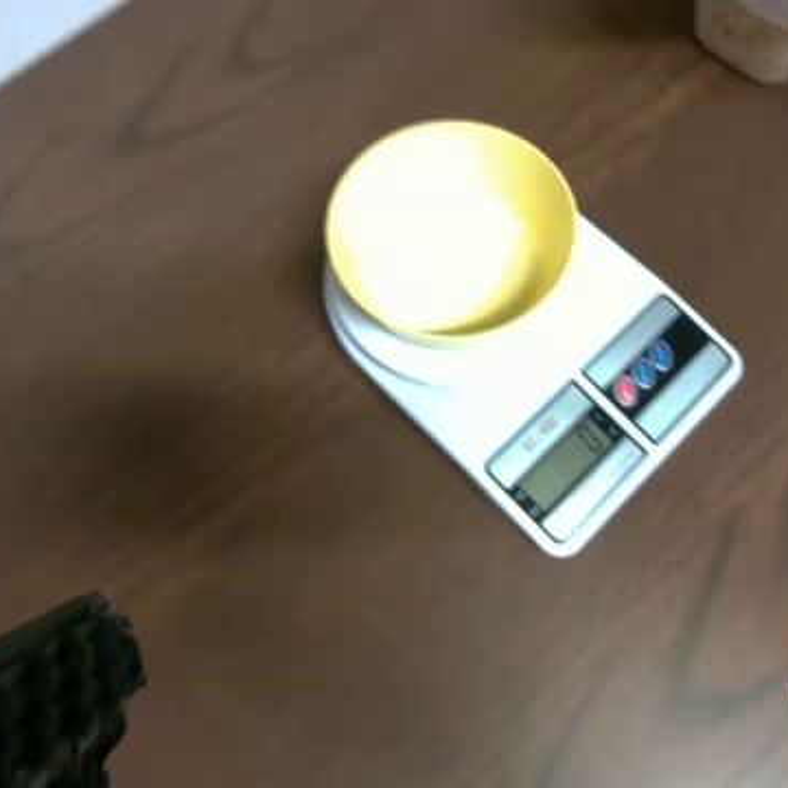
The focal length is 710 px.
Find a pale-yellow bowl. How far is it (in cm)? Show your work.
Location: (454, 211)
Edges: (368, 310), (532, 146)
Size in pixels = sqrt((532 - 368)**2 + (310 - 146)**2) = 232 px
Physical size ~ 11.5 cm
Distance from the camera = focal length * physical size / size in pixels = 710 * 11.5 / 232 = 35.2 cm
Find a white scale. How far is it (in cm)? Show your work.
Location: (561, 406)
Edges: (427, 433), (616, 245)
Size in pixels = sqrt((616 - 427)**2 + (433 - 245)**2) = 267 px
Physical size ~ 15.1 cm
Distance from the camera = focal length * physical size / size in pixels = 710 * 15.1 / 267 = 40.2 cm
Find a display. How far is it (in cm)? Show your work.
Location: (581, 449)
Edges: (531, 499), (603, 427)
Size in pixels = sqrt((603 - 531)**2 + (499 - 427)**2) = 102 px
Physical size ~ 5.3 cm
Distance from the camera = focal length * physical size / size in pixels = 710 * 5.3 / 102 = 36.9 cm
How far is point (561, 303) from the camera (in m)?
0.385
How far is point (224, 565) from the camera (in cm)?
36.4
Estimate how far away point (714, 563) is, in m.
0.362
